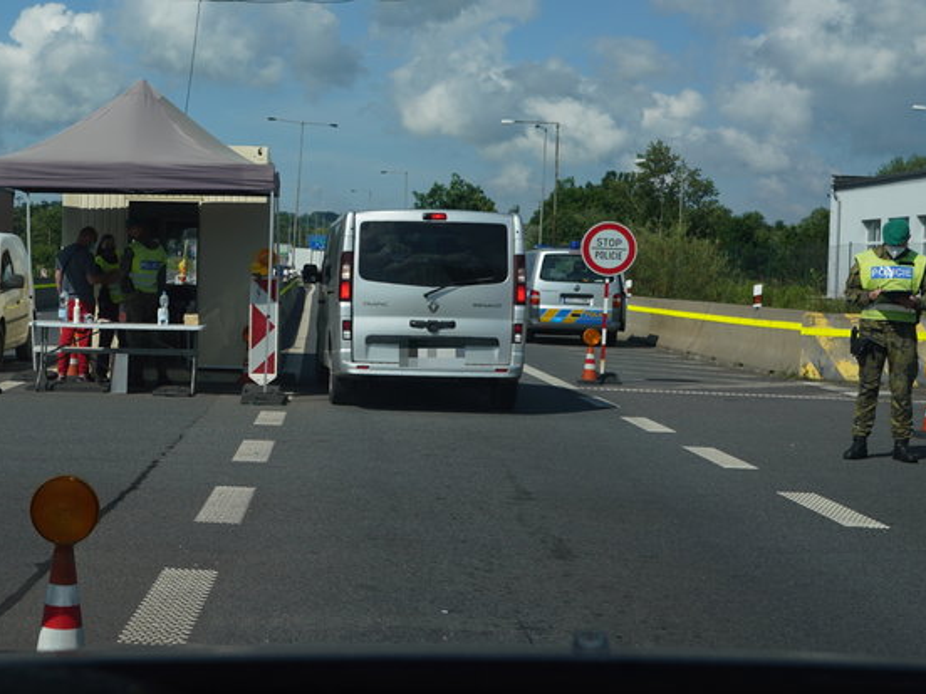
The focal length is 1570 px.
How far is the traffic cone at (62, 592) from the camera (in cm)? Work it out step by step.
Edges: (74, 547), (56, 651)
True span: about 30.1 cm
Span in pixels = sqrt((74 - 56)^2 + (651 - 547)^2) = 106 px
Depth = focal length * true span / span in pixels = 1570 * 30.1 / 106 = 445.8 cm
